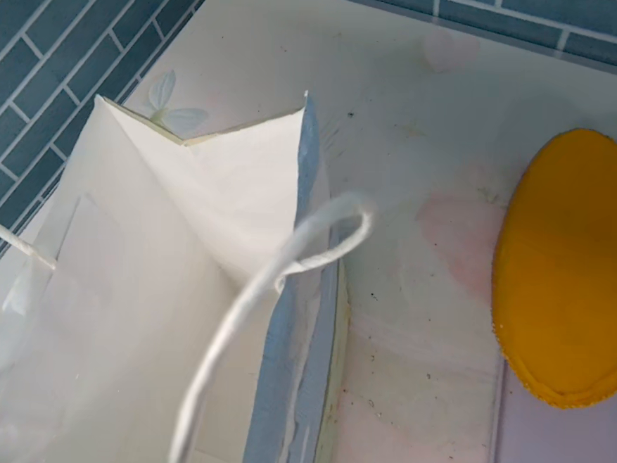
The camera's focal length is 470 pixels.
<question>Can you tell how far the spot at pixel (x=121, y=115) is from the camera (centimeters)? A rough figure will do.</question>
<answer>23</answer>
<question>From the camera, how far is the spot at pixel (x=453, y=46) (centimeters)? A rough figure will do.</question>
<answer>52</answer>
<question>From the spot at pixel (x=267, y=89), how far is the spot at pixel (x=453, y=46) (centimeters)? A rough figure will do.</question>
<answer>19</answer>
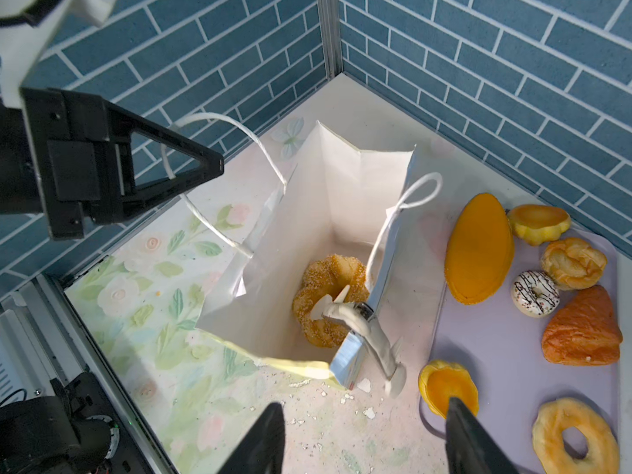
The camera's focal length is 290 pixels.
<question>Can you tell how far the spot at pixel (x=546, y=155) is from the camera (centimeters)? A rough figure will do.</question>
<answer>47</answer>
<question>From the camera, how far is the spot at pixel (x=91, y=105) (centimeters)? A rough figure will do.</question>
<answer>16</answer>
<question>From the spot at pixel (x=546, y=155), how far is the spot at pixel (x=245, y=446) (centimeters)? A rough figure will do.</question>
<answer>61</answer>
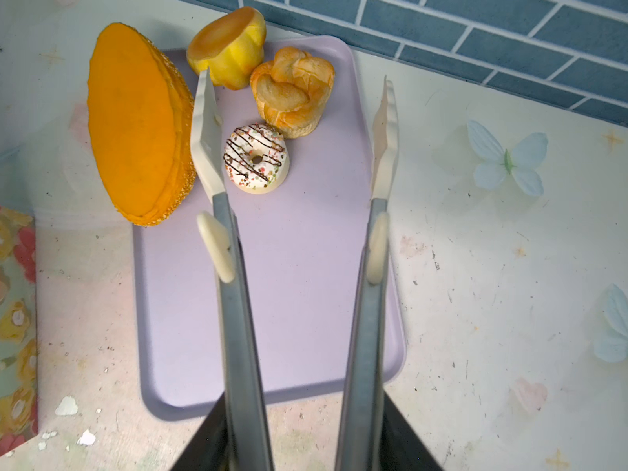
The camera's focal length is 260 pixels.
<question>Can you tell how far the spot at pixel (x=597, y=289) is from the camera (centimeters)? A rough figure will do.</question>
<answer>33</answer>
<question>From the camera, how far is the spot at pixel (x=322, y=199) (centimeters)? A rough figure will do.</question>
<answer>31</answer>
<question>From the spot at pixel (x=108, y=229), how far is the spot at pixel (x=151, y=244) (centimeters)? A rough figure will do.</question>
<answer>5</answer>
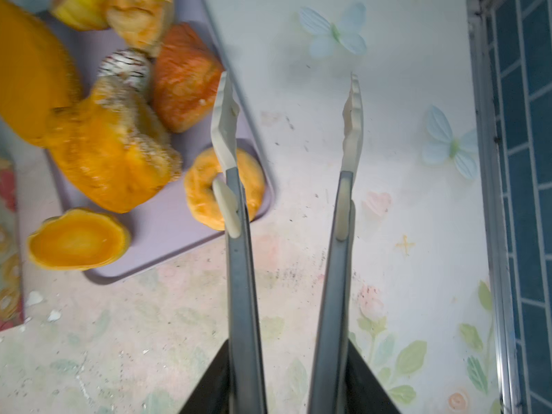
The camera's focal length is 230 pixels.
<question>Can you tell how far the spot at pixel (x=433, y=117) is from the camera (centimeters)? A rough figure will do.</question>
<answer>35</answer>
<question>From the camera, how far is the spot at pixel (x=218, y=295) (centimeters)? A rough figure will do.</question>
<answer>32</answer>
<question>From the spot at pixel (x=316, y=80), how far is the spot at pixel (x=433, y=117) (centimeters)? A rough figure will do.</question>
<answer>18</answer>
